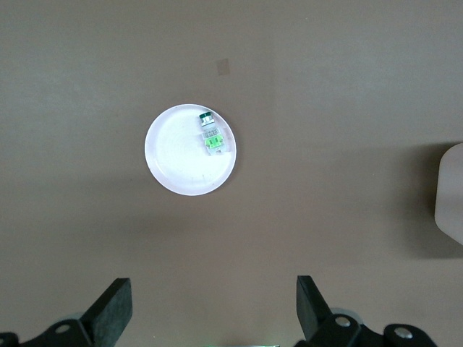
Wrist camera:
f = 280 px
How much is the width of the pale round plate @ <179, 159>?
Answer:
18.6 cm
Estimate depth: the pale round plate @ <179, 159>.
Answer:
58.5 cm
